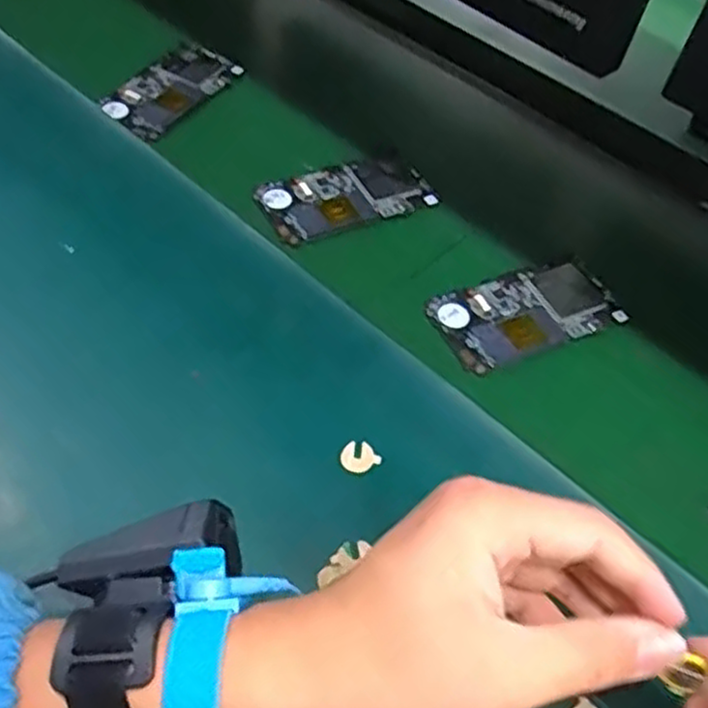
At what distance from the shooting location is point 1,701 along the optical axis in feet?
0.820

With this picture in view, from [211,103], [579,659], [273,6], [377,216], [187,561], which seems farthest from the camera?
[273,6]

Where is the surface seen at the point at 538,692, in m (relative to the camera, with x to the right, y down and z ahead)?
(0.058, 0.106, 0.235)

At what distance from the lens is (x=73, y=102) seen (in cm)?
55.8

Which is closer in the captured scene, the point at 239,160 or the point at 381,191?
the point at 381,191

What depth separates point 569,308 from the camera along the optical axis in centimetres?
49.5

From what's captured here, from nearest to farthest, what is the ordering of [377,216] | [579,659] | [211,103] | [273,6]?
1. [579,659]
2. [377,216]
3. [211,103]
4. [273,6]

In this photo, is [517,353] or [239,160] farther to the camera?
[239,160]

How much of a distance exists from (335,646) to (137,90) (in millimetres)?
499

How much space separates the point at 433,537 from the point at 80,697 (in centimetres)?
12.9

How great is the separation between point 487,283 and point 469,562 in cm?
28.7

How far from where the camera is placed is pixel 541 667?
0.772 feet

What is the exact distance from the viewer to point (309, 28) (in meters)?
0.811

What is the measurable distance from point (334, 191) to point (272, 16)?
0.372 meters

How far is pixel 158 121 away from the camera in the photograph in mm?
588

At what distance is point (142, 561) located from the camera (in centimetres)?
30.0

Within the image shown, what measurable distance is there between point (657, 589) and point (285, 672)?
135 mm

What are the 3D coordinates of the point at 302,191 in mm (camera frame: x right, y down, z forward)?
(-38, -119, 544)

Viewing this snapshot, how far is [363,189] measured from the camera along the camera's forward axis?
548mm

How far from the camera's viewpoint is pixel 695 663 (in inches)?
10.45

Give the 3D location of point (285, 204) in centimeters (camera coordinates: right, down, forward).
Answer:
(-4.9, -10.8, 53.7)

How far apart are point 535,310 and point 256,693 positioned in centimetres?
31.7

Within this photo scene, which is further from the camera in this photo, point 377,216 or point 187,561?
point 377,216
